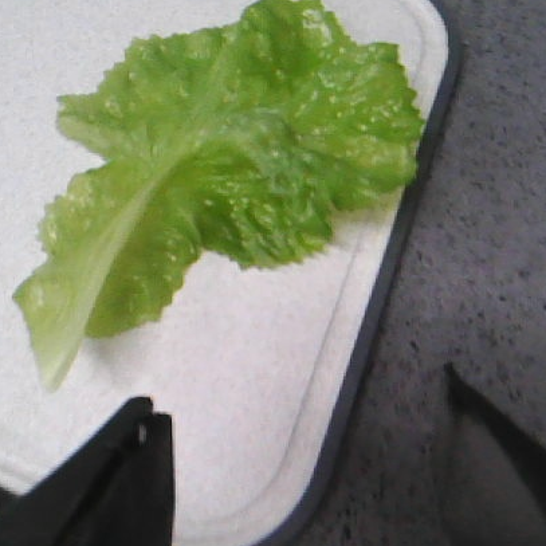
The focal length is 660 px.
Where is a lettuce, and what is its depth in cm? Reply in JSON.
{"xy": [248, 128], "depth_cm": 22.1}
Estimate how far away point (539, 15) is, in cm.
28.1
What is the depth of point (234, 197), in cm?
23.3
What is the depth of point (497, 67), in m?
0.271
